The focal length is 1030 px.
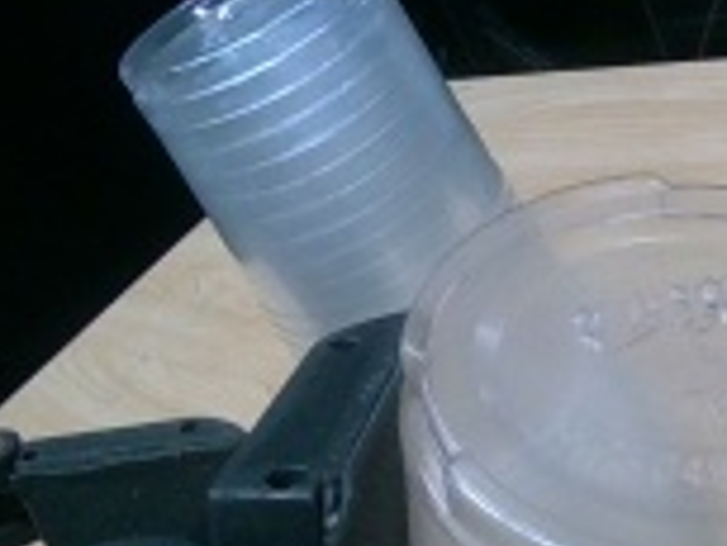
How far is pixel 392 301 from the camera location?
0.20 metres

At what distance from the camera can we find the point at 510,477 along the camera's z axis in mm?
78

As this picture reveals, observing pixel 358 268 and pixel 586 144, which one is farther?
pixel 586 144

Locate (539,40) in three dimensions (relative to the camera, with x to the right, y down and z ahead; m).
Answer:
(0.281, -0.369, 1.644)

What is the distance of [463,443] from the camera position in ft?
0.27

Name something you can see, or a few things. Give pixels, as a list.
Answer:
- single clear cup (686, 496)

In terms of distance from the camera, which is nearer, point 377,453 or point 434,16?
point 377,453

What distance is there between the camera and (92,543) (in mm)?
187

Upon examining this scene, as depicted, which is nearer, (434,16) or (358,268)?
(358,268)

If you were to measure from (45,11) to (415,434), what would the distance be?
132.4cm

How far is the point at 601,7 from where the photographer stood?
1.54 m

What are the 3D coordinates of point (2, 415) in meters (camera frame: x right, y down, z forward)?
(-0.177, 0.073, 0.558)

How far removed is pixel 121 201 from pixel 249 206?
1262mm

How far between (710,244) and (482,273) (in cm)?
2.2

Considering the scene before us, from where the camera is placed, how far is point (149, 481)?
7.25 inches

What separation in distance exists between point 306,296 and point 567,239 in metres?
0.11

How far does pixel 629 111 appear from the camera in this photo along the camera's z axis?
49.7cm

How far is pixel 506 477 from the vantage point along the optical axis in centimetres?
7.8
